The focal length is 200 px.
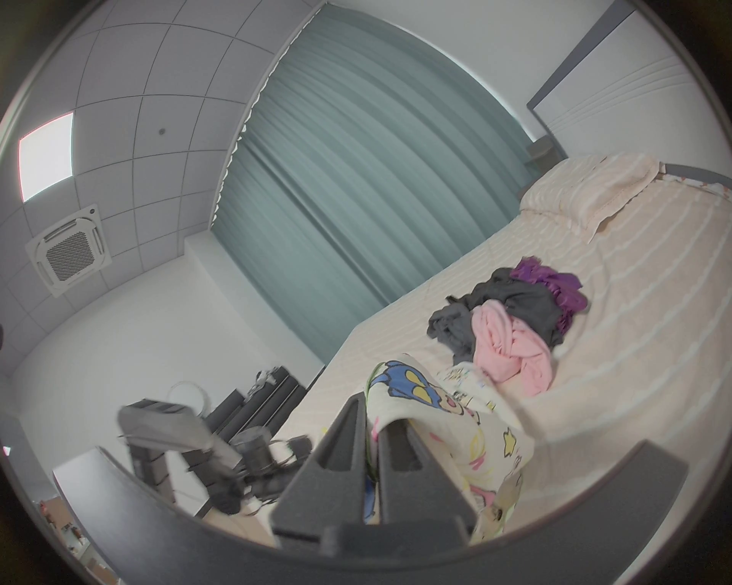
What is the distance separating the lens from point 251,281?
2.681m

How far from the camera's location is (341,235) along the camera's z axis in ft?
5.827

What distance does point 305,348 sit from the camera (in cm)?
279.5

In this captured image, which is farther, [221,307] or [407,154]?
[221,307]

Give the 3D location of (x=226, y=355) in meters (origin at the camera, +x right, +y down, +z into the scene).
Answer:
(-1.898, 0.855, 2.283)

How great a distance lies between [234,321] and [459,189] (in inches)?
119.40

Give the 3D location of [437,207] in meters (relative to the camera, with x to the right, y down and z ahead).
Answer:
(0.539, -0.638, 1.360)

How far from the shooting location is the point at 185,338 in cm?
200.8

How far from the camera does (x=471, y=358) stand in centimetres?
40.6

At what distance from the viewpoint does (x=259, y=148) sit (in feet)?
5.429

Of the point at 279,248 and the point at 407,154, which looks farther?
the point at 279,248

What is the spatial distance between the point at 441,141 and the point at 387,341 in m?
1.389

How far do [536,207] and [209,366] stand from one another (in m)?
3.435

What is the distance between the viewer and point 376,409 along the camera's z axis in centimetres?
6.6

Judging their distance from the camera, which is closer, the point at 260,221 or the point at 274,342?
the point at 260,221

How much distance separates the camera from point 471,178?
1174 millimetres

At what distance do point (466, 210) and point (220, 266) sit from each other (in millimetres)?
3129

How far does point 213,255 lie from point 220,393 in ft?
6.419

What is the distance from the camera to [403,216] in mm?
1492

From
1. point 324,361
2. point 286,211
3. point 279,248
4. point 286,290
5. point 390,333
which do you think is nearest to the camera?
point 390,333

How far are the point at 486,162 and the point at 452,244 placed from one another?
66.3 centimetres

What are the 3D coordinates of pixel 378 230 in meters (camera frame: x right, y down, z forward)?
(0.115, -0.525, 1.621)

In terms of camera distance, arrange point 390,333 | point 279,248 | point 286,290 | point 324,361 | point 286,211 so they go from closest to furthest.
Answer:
point 390,333, point 286,211, point 279,248, point 286,290, point 324,361
